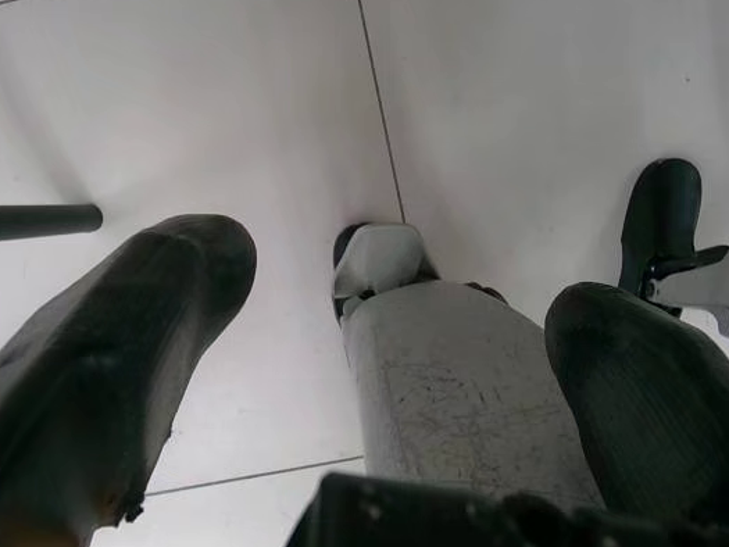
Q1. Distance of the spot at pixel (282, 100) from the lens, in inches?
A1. 22.5

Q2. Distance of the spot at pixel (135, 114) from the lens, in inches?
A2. 22.6

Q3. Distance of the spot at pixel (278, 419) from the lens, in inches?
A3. 24.5

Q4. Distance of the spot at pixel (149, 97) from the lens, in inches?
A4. 22.5

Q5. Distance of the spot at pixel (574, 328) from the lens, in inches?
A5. 3.7

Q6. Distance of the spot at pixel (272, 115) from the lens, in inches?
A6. 22.6

